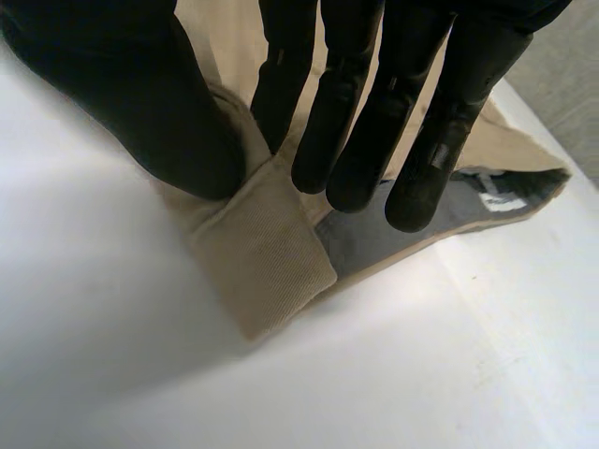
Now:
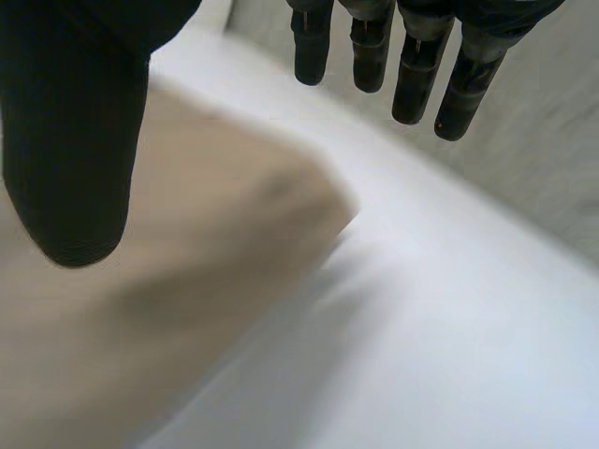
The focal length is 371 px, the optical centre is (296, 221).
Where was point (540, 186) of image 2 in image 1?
out of view
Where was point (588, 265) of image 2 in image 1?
out of view
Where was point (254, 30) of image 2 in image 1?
out of view
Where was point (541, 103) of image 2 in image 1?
out of view
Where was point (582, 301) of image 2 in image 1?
out of view
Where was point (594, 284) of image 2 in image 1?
out of view
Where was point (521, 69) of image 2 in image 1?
out of view
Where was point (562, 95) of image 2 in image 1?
out of view
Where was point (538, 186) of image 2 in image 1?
out of view
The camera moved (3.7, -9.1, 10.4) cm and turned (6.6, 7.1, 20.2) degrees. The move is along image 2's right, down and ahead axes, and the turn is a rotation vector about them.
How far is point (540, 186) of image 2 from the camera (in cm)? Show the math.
Match in image 1: out of view, so can't triangulate
Depth ≈ 53.0 cm
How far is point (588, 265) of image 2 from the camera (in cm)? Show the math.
Match in image 1: out of view, so can't triangulate
Depth ≈ 43.7 cm
